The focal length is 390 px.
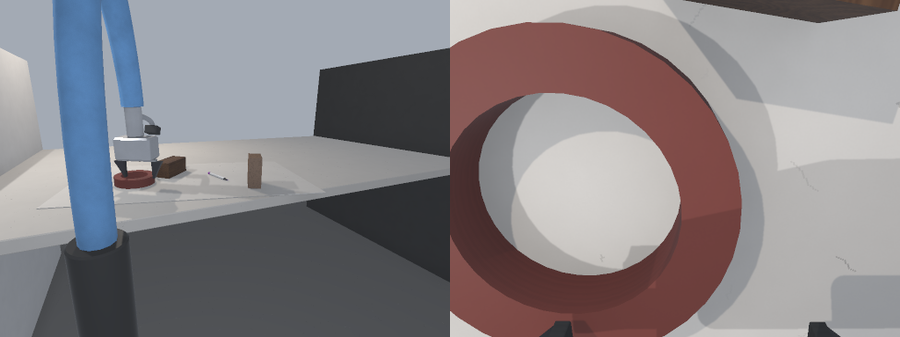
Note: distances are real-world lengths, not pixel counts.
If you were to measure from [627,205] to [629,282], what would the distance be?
0.094 ft

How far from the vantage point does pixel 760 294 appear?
0.159m

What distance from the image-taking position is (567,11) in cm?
12.8

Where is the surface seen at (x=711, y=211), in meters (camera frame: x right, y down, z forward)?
(0.011, 0.013, 0.122)

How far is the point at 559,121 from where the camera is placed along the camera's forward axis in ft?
0.455

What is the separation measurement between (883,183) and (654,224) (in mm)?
87

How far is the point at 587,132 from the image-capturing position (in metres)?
0.140

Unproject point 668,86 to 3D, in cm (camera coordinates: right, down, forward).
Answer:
(-0.2, -2.3, 11.1)

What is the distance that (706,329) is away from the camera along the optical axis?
16.5cm

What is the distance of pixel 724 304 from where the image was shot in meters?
0.161

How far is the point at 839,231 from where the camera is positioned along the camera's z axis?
15.0 cm

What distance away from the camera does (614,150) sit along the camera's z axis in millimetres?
142

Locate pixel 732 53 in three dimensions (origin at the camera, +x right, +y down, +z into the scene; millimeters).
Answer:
(19, -39, 131)

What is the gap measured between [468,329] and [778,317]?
13.3cm

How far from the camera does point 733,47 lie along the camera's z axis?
0.427 ft
